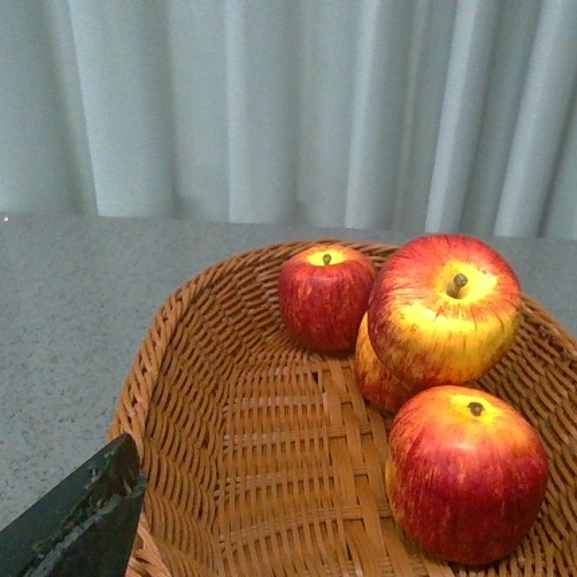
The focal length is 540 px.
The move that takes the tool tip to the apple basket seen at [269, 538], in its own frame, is 2.5 cm to the left, 13.7 cm down and 8.6 cm forward.
